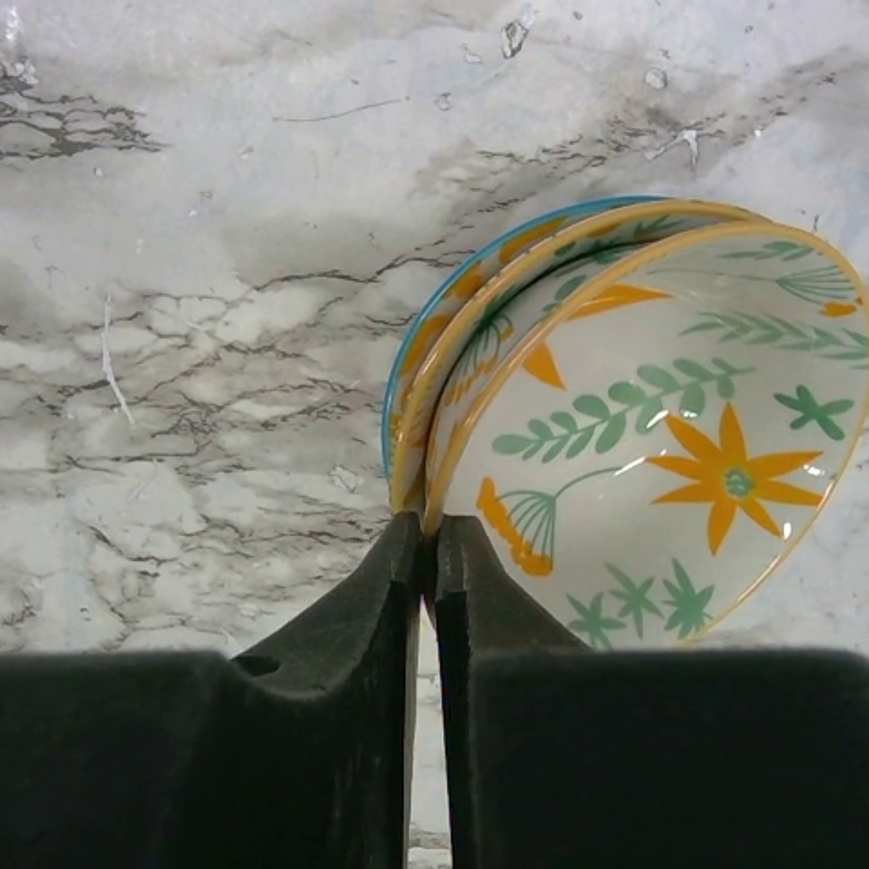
The depth of the cream orange-flowered bowl at <641, 480> is 19 cm.
With the gripper as reference, the cream orange-flowered bowl at <641, 480> sits to the right.
